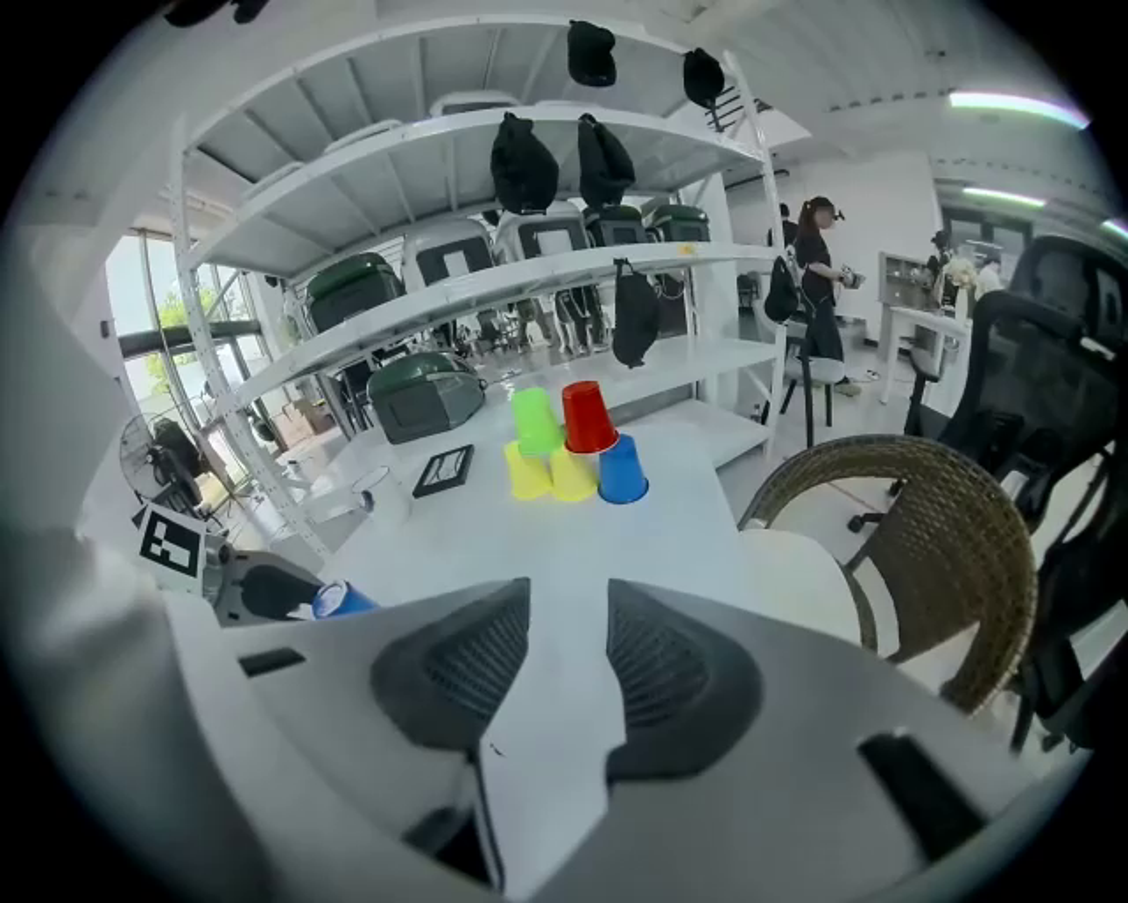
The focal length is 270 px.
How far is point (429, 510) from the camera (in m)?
0.440
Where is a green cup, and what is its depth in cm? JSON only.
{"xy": [534, 418], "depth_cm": 34.5}
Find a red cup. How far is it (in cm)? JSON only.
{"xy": [587, 415], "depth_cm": 31.7}
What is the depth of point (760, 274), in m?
3.326
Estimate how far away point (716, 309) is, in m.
1.334
